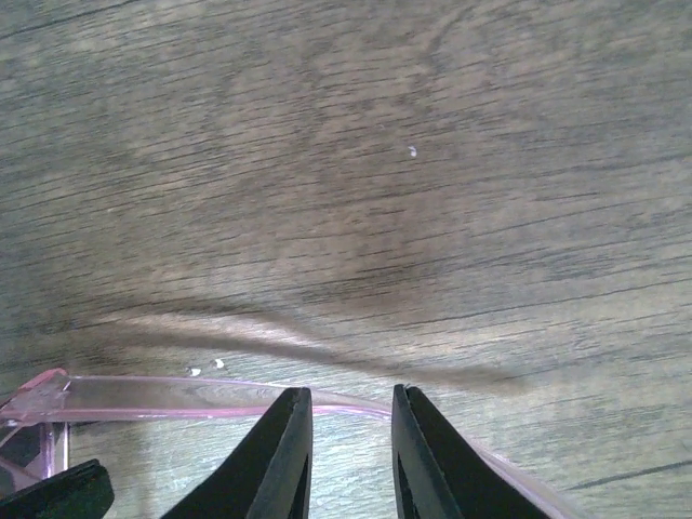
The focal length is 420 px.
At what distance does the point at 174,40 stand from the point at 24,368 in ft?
0.352

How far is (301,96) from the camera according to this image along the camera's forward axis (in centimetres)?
10.9

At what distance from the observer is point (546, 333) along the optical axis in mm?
117

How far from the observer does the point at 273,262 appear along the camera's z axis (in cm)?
11.8

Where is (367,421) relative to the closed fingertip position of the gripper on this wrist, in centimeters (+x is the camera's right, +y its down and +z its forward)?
(0.5, 1.4, 3.0)

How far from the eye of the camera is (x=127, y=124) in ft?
0.370

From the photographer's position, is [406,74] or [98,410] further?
[98,410]

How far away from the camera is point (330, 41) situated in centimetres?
10.6

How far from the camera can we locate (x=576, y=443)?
0.123m

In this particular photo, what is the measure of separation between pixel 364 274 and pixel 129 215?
0.068 metres

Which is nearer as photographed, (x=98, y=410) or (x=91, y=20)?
(x=91, y=20)

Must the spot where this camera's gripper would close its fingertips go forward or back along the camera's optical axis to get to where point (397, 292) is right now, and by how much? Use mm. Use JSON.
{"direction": "forward", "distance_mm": 22}

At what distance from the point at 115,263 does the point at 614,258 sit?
0.455 feet

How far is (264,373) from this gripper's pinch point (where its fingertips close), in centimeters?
3.8

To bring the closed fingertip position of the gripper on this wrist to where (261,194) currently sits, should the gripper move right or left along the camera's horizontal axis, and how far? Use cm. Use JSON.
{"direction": "left", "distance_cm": 2.4}

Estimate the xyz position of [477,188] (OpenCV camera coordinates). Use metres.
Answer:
(0.035, -0.019, 0.111)

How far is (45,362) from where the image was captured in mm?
128

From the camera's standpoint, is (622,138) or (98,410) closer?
(622,138)

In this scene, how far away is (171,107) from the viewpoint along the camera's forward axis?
0.111m

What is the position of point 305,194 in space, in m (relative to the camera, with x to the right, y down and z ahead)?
(-0.010, -0.018, 0.114)

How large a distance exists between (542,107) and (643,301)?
0.196ft

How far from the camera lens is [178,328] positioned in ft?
0.404

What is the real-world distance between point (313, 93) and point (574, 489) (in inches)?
5.41

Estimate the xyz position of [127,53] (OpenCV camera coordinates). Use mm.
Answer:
(-57, -54, 109)

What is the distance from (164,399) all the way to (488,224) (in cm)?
10.8
